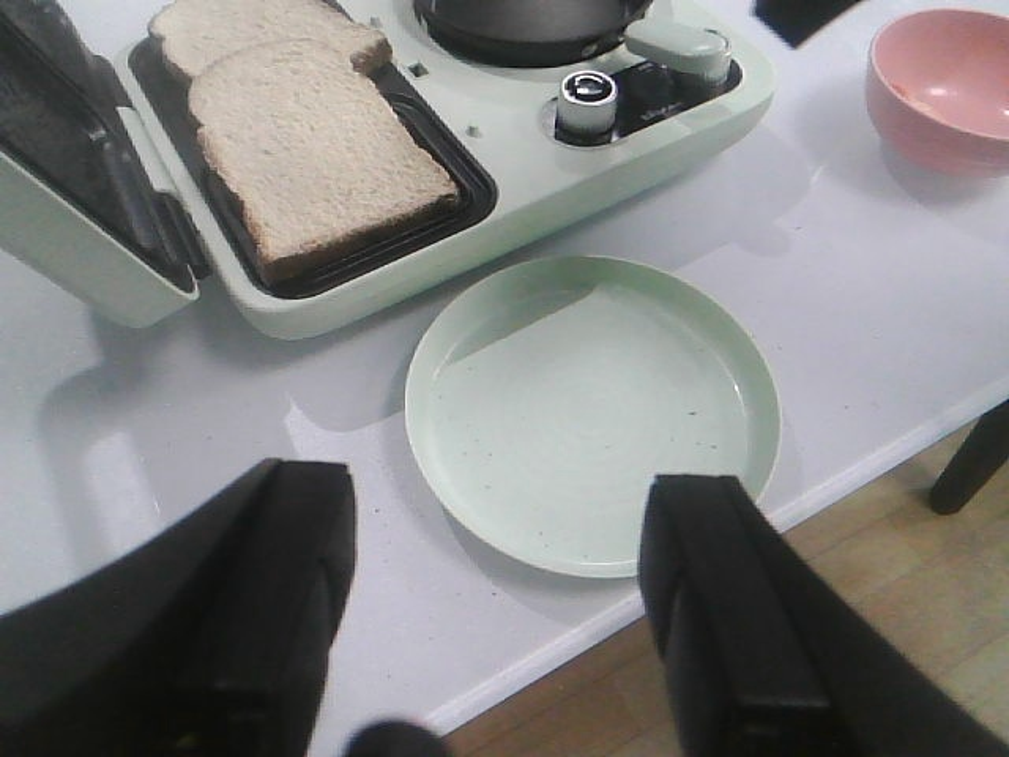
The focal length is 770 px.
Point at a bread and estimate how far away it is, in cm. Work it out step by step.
Pixel: (327, 174)
Edges: (227, 184), (390, 108)
Span in pixels = √((390 − 227)² + (184 − 108)²) = 180 px
True span ≈ 9.8 cm
Depth = focal length × true span / span in pixels = 770 × 9.8 / 180 = 41.9 cm
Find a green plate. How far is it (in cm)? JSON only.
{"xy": [573, 379], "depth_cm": 41.0}
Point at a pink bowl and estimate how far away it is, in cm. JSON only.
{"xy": [937, 82], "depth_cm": 53.2}
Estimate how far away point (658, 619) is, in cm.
10.4
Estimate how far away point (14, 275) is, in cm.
46.1
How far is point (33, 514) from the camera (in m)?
0.375
